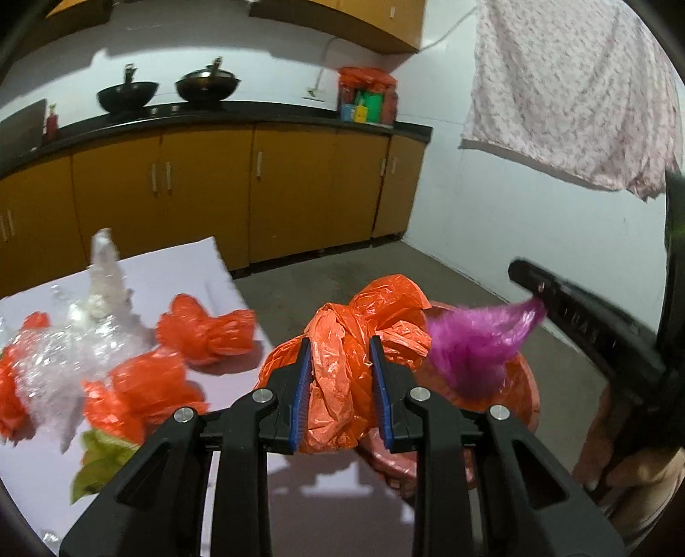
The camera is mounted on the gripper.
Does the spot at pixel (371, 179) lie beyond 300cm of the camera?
no

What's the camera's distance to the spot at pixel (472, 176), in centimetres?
135.3cm

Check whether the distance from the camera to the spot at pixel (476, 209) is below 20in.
no

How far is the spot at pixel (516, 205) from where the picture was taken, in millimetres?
1189mm

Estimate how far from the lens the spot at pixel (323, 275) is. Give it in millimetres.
1354mm

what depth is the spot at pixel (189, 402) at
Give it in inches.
6.4in

